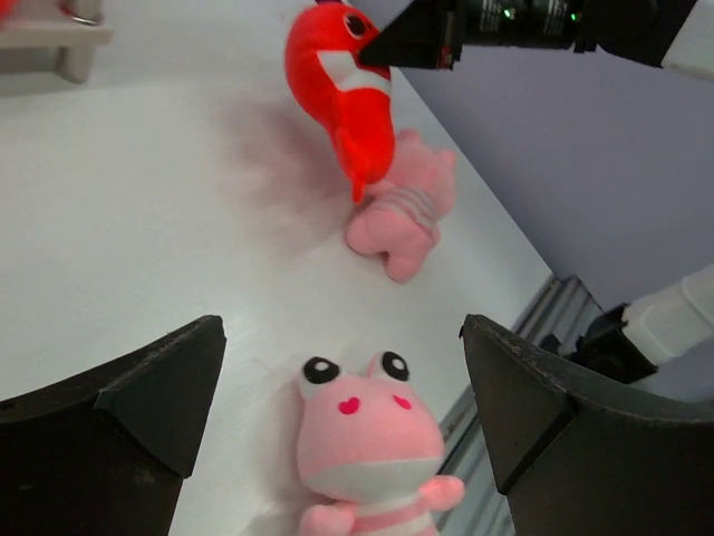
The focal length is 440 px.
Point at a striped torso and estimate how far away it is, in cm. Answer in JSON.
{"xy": [405, 516], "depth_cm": 30.6}
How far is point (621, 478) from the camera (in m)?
0.061
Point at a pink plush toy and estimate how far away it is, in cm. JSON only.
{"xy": [370, 443], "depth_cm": 29.6}
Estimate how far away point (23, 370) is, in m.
0.270
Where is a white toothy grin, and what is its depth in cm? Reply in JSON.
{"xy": [340, 66], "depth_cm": 40.9}
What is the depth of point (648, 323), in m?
0.440
